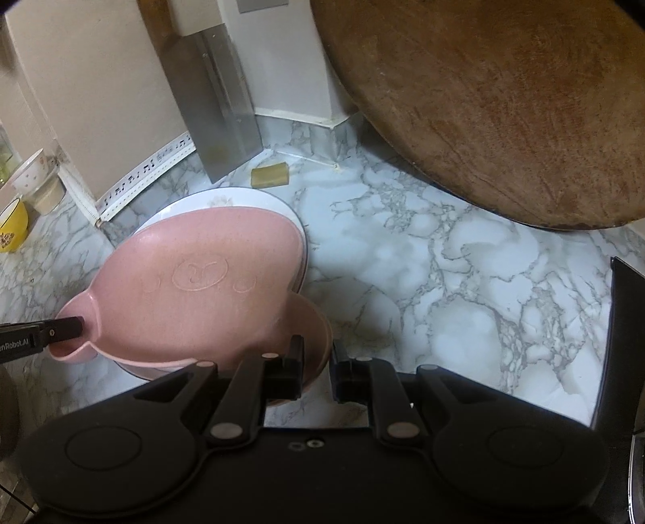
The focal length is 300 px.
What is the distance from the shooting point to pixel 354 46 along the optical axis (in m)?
0.217

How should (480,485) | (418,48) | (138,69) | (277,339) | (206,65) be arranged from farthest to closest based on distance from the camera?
(206,65)
(138,69)
(418,48)
(277,339)
(480,485)

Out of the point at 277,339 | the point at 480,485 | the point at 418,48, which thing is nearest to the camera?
the point at 480,485

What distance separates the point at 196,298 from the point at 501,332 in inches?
9.31

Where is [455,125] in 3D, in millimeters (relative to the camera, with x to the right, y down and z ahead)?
(127, -136, 230)

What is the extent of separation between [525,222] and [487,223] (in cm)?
4.5

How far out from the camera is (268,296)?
0.625 feet

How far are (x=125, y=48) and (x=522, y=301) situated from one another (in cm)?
46.1

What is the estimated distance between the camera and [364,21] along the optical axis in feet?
0.622

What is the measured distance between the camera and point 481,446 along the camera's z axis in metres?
0.047

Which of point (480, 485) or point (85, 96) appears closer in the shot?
point (480, 485)

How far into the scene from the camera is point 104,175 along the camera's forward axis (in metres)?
0.263

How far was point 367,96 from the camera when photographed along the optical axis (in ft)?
0.846

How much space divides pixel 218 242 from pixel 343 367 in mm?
171

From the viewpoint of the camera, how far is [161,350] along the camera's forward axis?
177mm

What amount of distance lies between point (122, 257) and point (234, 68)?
260 mm

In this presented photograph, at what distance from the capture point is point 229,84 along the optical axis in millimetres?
311

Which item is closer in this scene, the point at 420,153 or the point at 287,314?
the point at 287,314

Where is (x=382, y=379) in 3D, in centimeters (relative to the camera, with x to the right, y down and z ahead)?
(2.0, 3.2, 8.7)

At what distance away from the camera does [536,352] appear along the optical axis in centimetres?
18.9

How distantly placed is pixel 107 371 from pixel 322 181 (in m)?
0.308

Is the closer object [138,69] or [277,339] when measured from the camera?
[277,339]

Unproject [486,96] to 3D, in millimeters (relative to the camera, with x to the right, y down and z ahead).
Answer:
(142, -148, 188)
